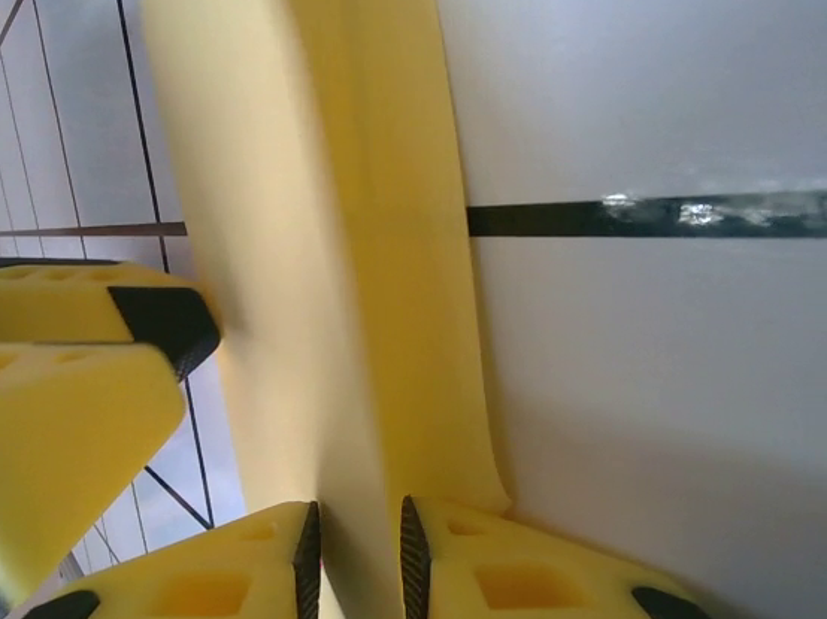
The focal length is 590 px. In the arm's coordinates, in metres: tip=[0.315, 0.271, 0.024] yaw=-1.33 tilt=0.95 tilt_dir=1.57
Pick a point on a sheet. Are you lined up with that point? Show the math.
Sheet: pixel (318, 245)
Going straight down, the gripper lands at: (374, 523)
Offset right in the picture ≈ -0.010 m
Offset up in the picture ≈ 0.044 m
Picture right, in the arm's axes = (cos(yaw), sin(yaw)) = (cos(-1.33), sin(-1.33)) = (0.238, -0.971)
Picture up, in the arm's axes = (-sin(yaw), cos(yaw)) = (0.971, 0.238)
Move = offset right × picture right + offset up × picture up = -0.010 × (0.238, -0.971) + 0.044 × (0.971, 0.238) = (0.040, 0.020) m
Goal = tip + move = (0.315, 0.271) + (0.040, 0.020) = (0.355, 0.291) m
Distance to move = √(0.040² + 0.020²) = 0.045 m
Lined up (within 0.02 m)? 0.045 ≥ 0.02, so no
